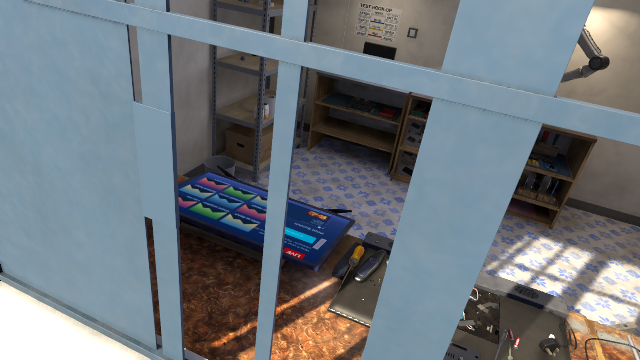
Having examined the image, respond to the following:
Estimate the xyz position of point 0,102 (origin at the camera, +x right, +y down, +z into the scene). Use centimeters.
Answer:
(-65.1, -15.8, 82.7)

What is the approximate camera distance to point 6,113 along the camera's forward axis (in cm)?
83.4

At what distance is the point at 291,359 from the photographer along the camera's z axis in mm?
1111

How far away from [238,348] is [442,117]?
2.976 ft

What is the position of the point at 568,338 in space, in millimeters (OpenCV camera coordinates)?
(805, 513, 1314)

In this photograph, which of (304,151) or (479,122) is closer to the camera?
(479,122)

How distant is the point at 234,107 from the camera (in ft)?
11.418

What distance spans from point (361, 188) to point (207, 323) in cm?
255.5

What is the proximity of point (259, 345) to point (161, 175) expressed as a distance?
0.389 m

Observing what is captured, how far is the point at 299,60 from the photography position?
534 mm

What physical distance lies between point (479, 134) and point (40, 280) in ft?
3.753

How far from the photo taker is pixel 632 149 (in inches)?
136.23

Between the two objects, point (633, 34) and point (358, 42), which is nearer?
point (633, 34)

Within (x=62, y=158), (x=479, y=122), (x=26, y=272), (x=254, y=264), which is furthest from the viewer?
(x=254, y=264)

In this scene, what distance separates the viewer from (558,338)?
1276 mm

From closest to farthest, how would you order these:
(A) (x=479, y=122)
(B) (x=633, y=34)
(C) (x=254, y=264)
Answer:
(A) (x=479, y=122) < (C) (x=254, y=264) < (B) (x=633, y=34)

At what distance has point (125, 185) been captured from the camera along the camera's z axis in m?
0.781

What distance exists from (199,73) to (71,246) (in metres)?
2.334

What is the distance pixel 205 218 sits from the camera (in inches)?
57.92

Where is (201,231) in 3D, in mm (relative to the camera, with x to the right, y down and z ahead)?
(-438, 190, 1499)

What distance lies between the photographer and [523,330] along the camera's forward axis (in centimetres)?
128.6

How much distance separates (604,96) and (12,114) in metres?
3.982
